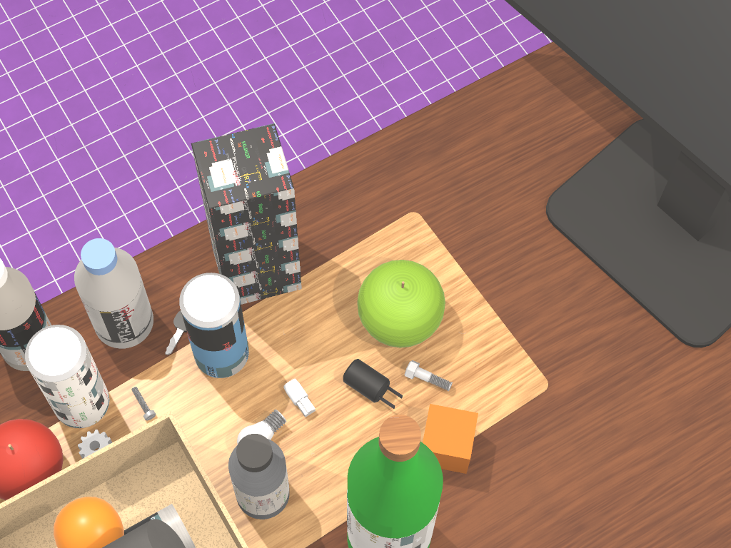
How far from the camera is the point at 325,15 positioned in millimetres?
2589

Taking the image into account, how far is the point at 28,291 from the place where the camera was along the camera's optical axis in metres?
1.219

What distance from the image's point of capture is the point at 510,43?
2.567 meters

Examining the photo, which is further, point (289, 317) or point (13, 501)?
point (289, 317)

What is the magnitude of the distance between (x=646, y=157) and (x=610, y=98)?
0.274 ft

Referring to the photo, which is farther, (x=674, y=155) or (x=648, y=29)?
(x=674, y=155)

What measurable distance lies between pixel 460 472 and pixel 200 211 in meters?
1.229

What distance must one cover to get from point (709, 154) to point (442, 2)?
1435mm

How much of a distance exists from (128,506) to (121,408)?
9.7 cm

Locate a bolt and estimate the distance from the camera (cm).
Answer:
[143, 404], 129.6 cm

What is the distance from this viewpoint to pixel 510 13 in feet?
8.516

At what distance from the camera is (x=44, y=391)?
1.210 metres

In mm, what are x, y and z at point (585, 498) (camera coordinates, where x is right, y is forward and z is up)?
(204, 1273, -208)

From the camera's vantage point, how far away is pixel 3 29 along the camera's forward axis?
2.567 m

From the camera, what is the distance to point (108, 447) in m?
1.209

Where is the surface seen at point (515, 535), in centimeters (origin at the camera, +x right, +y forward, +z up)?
(13.7, 125.7, -24.0)

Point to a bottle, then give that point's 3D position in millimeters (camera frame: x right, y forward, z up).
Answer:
[259, 477], at (-90, 1165, -172)

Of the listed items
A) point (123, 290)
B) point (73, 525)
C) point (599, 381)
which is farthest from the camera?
point (599, 381)

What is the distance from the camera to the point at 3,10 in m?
2.585
